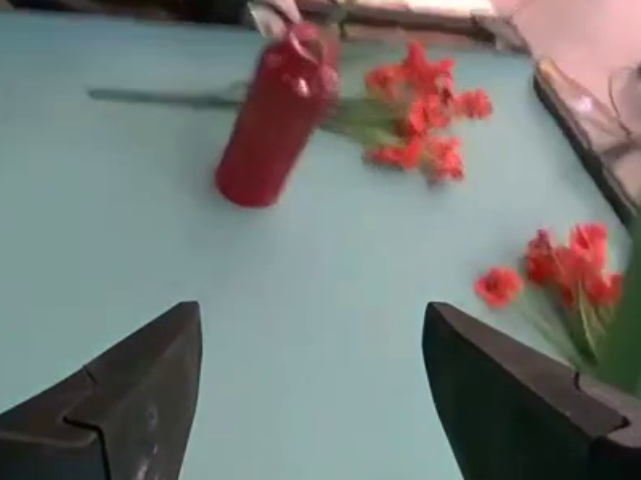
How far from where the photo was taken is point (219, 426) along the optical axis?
295mm

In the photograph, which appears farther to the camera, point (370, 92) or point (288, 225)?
point (370, 92)

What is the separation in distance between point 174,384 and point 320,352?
27.0 centimetres

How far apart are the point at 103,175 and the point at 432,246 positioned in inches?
10.24

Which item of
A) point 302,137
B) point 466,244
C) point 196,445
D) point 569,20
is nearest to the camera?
point 196,445

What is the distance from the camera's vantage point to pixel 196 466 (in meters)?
0.279

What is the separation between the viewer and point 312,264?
1.243 ft

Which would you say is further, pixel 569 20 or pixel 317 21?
pixel 569 20

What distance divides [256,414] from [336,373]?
0.062 meters

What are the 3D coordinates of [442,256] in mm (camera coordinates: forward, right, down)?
(432, 97, 13)

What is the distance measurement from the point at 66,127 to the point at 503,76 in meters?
0.472

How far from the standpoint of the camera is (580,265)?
42.9 cm

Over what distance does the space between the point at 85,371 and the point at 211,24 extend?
42.6cm

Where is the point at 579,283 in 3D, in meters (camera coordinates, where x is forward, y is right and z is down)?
(0.428, 0.201, 0.034)

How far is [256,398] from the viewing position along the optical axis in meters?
0.312

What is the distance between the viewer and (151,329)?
8.7cm

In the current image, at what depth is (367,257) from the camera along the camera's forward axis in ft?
1.317

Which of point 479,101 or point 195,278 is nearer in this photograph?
point 195,278

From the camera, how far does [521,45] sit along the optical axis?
0.633 metres

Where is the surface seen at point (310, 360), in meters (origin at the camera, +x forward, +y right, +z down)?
(0.340, -0.007, 0.078)

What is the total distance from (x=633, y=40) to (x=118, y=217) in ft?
11.193

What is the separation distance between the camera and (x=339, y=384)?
1.111 ft

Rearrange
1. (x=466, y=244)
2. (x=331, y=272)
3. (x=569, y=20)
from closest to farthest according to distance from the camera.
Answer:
(x=331, y=272), (x=466, y=244), (x=569, y=20)
